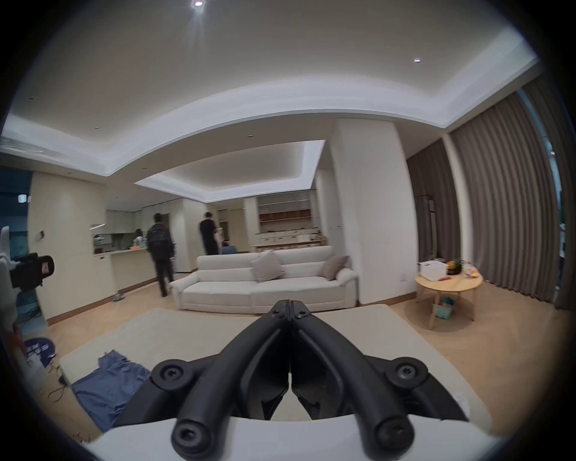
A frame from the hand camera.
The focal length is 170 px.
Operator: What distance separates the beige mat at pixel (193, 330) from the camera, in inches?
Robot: 34.6 inches
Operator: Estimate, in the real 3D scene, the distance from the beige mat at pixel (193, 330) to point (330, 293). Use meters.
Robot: 1.504 meters
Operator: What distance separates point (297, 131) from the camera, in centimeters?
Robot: 201.3 centimeters
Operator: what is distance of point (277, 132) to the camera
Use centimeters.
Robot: 202.0 centimeters
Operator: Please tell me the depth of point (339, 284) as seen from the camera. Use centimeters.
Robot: 190.3 centimeters
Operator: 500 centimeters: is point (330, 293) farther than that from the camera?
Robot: nope
